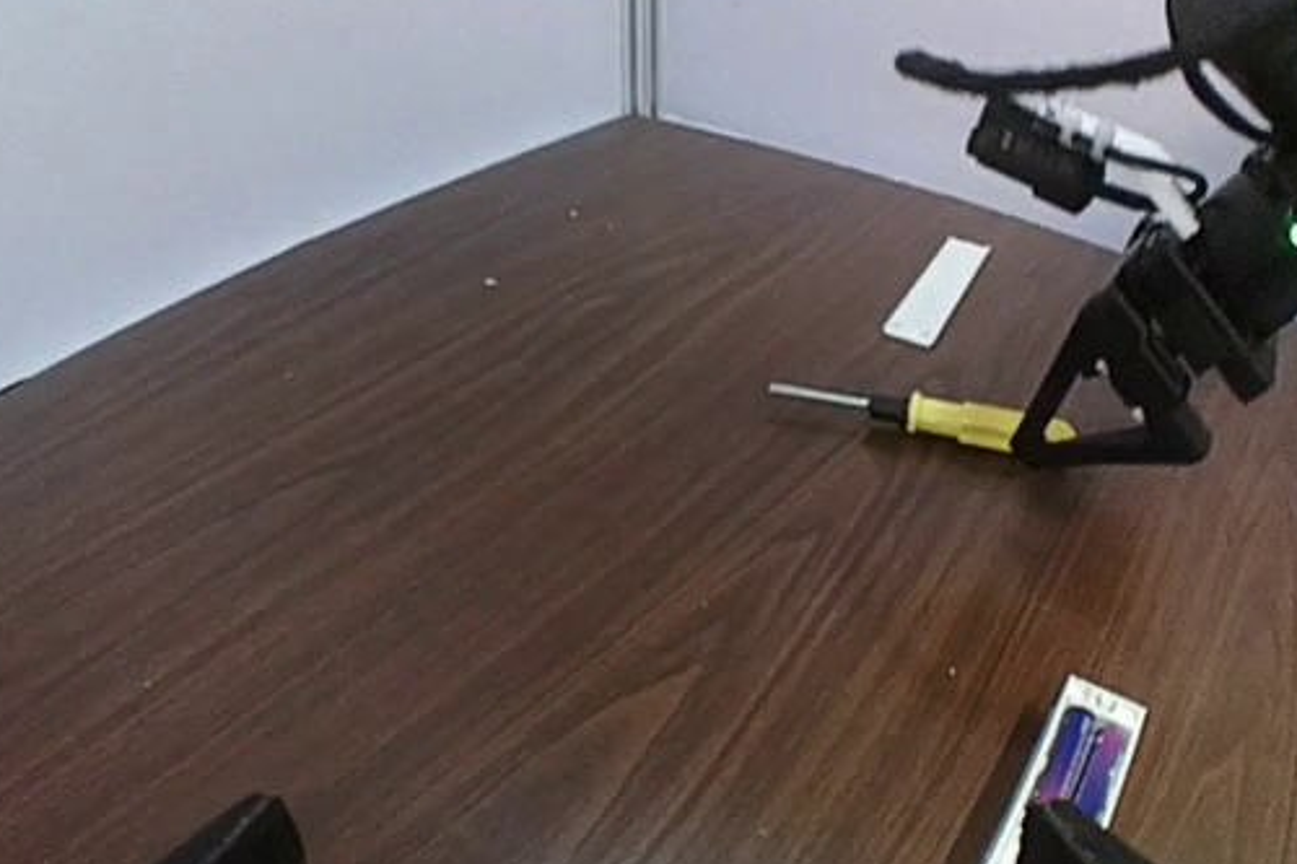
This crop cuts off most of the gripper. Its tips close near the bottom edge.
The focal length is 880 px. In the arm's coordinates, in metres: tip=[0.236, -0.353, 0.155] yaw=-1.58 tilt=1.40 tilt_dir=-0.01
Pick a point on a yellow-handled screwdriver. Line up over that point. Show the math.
Yellow-handled screwdriver: at (984, 426)
Where the gripper would land: below the picture
Offset right in the picture: about 0.150 m
Offset up in the picture: about 0.265 m
Picture right, in the arm's axes = (cos(yaw), sin(yaw)) = (cos(-1.58), sin(-1.58)) = (-0.009, -1.000)
Picture up, in the arm's axes = (-sin(yaw), cos(yaw)) = (1.000, -0.009)
Move = offset right * picture right + offset up * picture up = 0.150 * (-0.009, -1.000) + 0.265 * (1.000, -0.009) = (0.264, -0.152) m
New position = tip + move = (0.236, -0.353) + (0.264, -0.152) = (0.500, -0.505) m
Length of the move = sqrt(0.264^2 + (-0.152)^2) = 0.305 m
Already lined up (within 0.02 m)? 0.305 >= 0.02, so no
